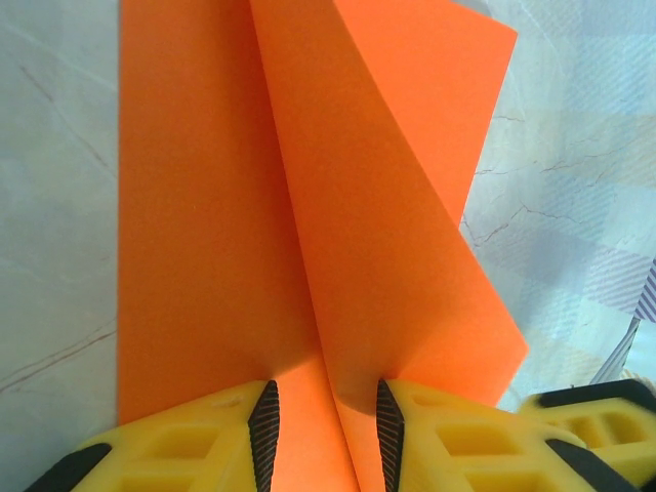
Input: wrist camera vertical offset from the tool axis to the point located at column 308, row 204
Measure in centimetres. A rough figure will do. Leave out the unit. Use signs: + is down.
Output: -5
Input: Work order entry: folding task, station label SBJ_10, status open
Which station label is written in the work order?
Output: The station label is SBJ_10.
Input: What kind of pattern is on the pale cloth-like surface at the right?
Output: A faint checked pattern
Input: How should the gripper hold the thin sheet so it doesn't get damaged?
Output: Gently, without creasing it
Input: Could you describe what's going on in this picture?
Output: A folded piece of bright orange paper lies on a pale surface with thin crack-like lines and a faint check on the right. Yellow gripper fingers with black ridged tips reach in from the bottom edge. Another yellow and black piece is blurred at the lower right.
